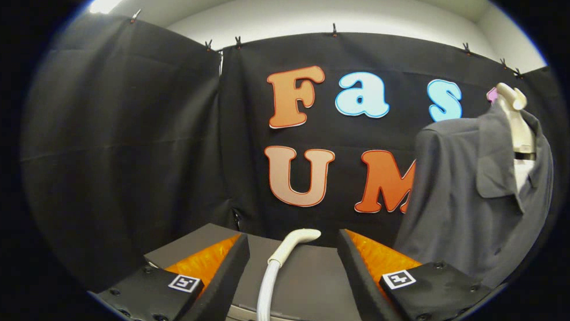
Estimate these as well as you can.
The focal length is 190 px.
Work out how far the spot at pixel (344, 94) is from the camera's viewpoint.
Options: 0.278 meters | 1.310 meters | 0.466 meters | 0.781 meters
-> 0.781 meters
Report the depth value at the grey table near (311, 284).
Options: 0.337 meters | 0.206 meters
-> 0.337 meters
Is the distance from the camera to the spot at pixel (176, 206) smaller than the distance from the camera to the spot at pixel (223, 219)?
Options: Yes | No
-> Yes
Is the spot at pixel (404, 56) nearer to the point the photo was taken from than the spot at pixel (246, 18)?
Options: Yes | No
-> Yes
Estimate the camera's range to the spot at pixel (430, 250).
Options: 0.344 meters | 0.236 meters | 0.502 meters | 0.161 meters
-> 0.161 meters
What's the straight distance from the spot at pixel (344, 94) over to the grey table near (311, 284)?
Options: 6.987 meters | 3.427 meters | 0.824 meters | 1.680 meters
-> 0.824 meters
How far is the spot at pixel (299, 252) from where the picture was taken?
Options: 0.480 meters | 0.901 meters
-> 0.480 meters
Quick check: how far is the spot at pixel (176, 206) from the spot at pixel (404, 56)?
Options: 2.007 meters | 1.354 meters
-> 1.354 meters
